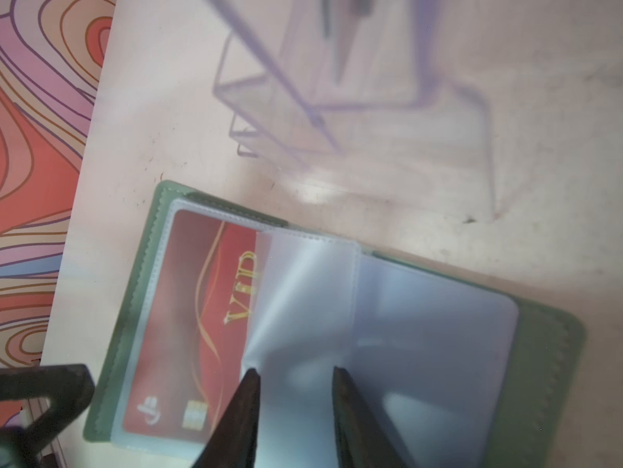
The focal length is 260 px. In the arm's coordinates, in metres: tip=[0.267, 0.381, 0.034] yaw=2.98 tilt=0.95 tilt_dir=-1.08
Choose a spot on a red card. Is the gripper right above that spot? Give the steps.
Red card: at (193, 324)
Going straight down, the gripper lands at: (299, 379)
Gap right in the image ≈ -0.036 m
Gap up in the image ≈ 0.018 m
Image right, in the arm's axes = (cos(yaw), sin(yaw)) = (cos(2.98), sin(2.98)) = (-0.987, 0.161)
Image up, in the arm's axes = (-sin(yaw), cos(yaw)) = (-0.161, -0.987)
Move = gap right × image right + gap up × image up = -0.036 × (-0.987, 0.161) + 0.018 × (-0.161, -0.987) = (0.033, -0.024) m
New position = tip + move = (0.267, 0.381) + (0.033, -0.024) = (0.300, 0.357) m
Length of the move = √(0.033² + (-0.024)²) = 0.041 m
Lined up (within 0.02 m)? 0.041 ≥ 0.02, so no
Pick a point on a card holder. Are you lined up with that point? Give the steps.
Card holder: at (540, 365)
Going straight down, the gripper lands at: (299, 379)
Gap right in the image ≈ 0.070 m
Gap up in the image ≈ 0.010 m
Image right, in the arm's axes = (cos(yaw), sin(yaw)) = (cos(2.98), sin(2.98)) = (-0.987, 0.161)
Image up, in the arm's axes = (-sin(yaw), cos(yaw)) = (-0.161, -0.987)
Move = gap right × image right + gap up × image up = 0.070 × (-0.987, 0.161) + 0.010 × (-0.161, -0.987) = (-0.071, 0.001) m
New position = tip + move = (0.267, 0.381) + (-0.071, 0.001) = (0.196, 0.382) m
Length of the move = √((-0.071)² + 0.001²) = 0.071 m
Lined up (within 0.02 m)? 0.071 ≥ 0.02, so no
